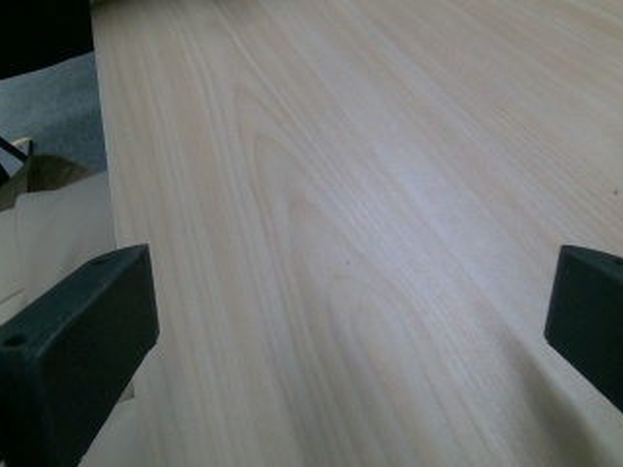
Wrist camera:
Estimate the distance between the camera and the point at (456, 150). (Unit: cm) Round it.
18 cm.
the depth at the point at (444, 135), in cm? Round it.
18 cm.
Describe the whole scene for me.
A pale wood-grain surface fills most of the view, with nothing sitting on it apart from a couple of tiny dark specks. Two dark gripper jaws come in at the left and right edges. Past the left edge of the surface there's something beige that looks like fabric, a blue-grey floor and a black shape in the top corner.
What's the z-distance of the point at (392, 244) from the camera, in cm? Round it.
16 cm.
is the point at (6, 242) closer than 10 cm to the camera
No.
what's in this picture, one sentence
A bare, light wood-grain tabletop seen between two dark gripper jaws, with some beige material and a blue-grey floor off to the left.
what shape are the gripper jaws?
Blocky, roughly rectangular
